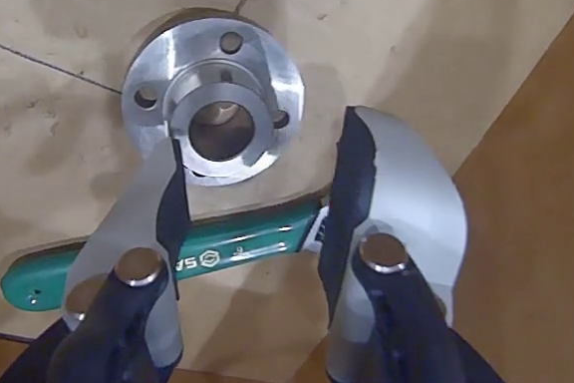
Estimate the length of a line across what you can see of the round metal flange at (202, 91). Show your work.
Real size: about 5.4 cm
Edges: (138, 53), (288, 141)
Size in pixels = sqrt((288 - 138)^2 + (141 - 53)^2) = 174 px
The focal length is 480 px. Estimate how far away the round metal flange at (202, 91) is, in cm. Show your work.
Distance = focal length * real size / size in pixels = 480 * 5.4 / 174 = 14.9 cm
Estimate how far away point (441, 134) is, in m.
0.187
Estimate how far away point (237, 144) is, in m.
0.150
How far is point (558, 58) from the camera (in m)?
0.169
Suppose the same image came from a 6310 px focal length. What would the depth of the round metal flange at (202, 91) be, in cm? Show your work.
Distance = focal length * real size / size in pixels = 6310 * 5.4 / 174 = 195.8 cm
